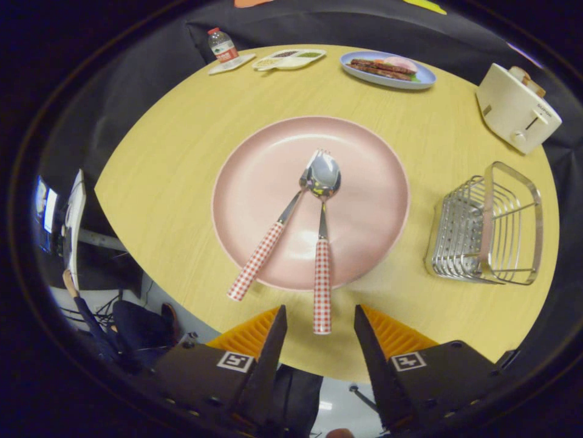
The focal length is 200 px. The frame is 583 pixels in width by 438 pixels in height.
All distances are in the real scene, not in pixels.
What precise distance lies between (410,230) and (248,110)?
1.046 ft

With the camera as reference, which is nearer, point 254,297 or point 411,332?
point 411,332

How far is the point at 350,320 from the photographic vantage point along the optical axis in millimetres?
163

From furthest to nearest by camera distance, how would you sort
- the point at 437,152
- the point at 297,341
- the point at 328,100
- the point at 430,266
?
the point at 328,100 > the point at 437,152 > the point at 297,341 > the point at 430,266

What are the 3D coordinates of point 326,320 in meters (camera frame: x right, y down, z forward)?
(0.023, 0.091, 0.131)

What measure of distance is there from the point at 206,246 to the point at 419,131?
13.08 inches

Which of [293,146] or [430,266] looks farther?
[293,146]

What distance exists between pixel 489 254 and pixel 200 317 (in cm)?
29.1

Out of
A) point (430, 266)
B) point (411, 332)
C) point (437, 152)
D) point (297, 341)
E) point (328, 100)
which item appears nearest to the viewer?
point (411, 332)

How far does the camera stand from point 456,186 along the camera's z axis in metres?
0.173

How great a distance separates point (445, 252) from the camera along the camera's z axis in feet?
0.422

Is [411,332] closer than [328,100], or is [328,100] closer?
[411,332]

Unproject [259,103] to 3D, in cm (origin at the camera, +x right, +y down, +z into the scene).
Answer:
(-6.8, -22.8, 27.9)

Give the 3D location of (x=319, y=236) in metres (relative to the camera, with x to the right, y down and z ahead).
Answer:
(0.026, 0.020, 0.185)

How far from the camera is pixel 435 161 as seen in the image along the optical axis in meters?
0.188

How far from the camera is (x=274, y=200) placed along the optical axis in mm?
209

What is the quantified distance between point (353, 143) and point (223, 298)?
254 mm

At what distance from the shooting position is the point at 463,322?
12.5 cm

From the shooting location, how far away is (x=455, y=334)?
12.2 cm

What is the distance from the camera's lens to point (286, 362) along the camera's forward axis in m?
0.162

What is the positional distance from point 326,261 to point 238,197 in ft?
0.412

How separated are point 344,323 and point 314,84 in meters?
0.412

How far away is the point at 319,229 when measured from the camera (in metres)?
0.187
